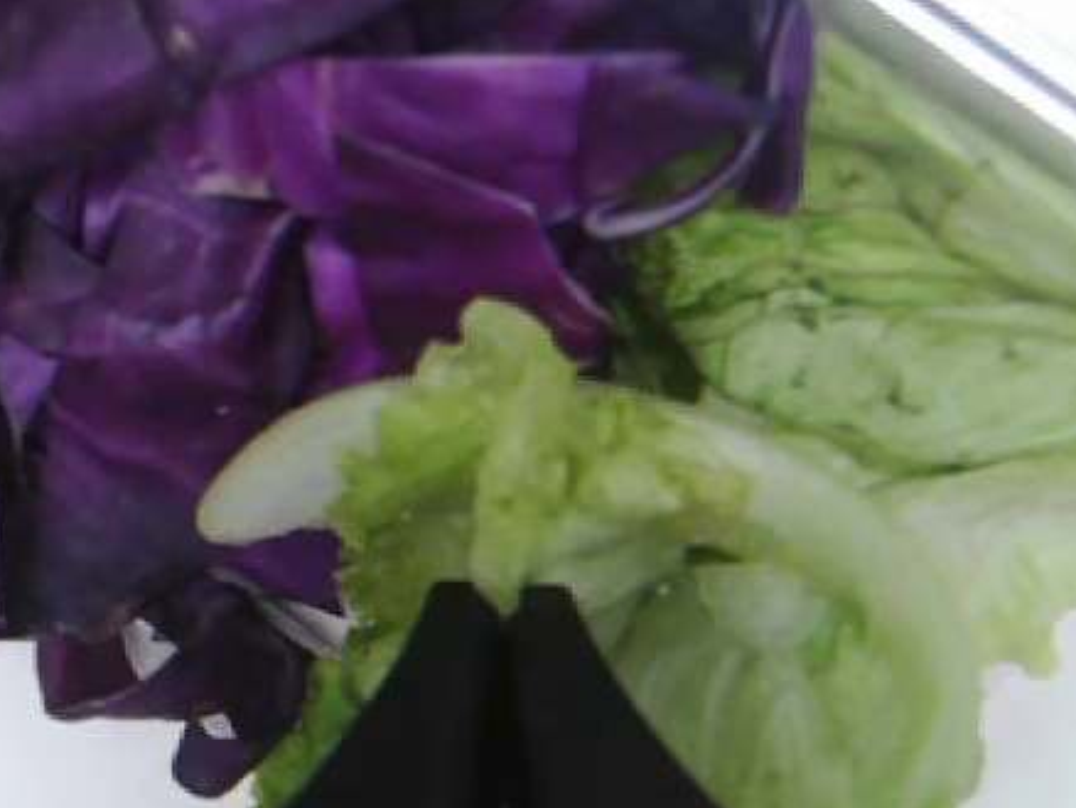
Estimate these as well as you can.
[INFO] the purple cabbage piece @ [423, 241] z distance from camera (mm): 123
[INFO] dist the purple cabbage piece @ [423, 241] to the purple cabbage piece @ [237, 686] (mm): 70
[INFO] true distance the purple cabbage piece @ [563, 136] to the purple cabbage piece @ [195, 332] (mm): 50
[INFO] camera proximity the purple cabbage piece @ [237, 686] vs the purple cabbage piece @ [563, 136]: purple cabbage piece @ [563, 136]
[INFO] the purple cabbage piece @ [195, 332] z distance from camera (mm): 137
